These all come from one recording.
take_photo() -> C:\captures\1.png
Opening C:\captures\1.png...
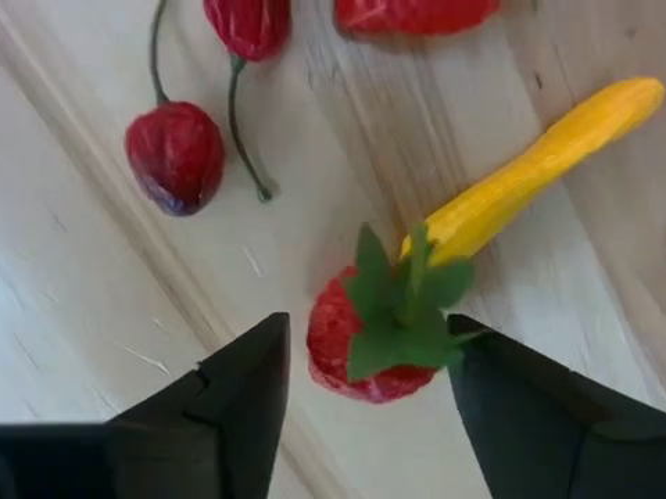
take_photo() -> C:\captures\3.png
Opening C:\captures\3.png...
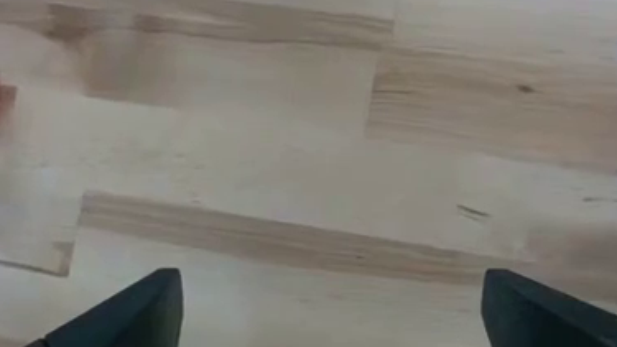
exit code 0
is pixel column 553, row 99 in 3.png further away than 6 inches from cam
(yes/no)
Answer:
Yes
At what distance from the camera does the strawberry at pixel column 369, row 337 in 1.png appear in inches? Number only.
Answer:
3.7
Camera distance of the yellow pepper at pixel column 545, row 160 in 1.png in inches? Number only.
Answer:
3.9
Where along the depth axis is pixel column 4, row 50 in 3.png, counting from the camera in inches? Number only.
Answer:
10.4
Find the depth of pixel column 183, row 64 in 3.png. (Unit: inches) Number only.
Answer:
10.1
